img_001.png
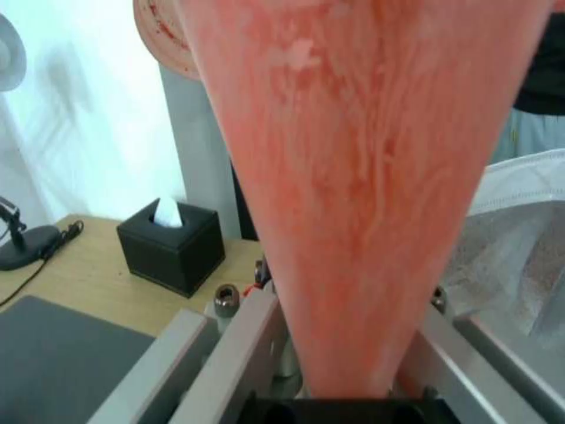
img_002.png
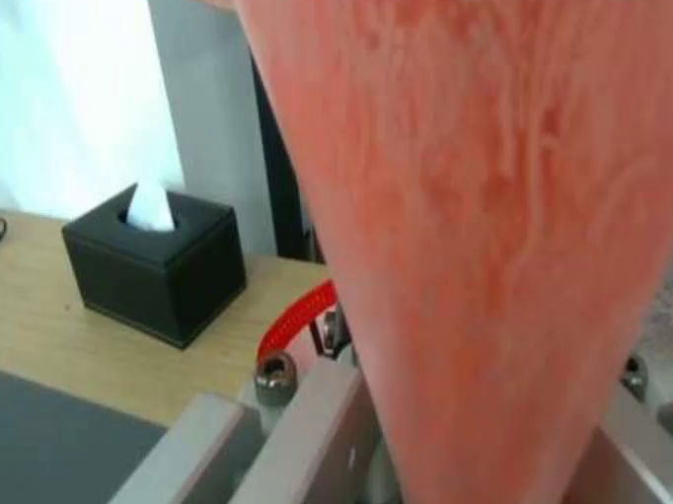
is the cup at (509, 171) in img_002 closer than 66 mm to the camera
Yes.
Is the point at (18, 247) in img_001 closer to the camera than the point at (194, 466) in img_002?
No.
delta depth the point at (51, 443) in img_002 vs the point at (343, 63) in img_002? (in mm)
477 mm.
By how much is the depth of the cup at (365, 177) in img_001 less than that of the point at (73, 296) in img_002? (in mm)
680 mm.
